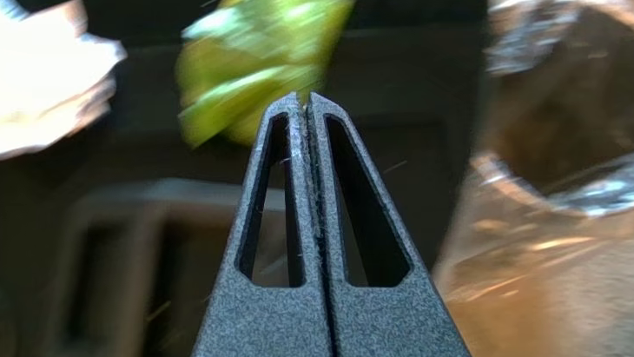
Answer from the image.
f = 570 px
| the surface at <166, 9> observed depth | 13.0in |
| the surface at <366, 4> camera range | 13.4in |
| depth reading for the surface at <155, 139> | 12.0in |
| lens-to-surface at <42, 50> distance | 11.7in |
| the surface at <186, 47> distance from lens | 12.7in |
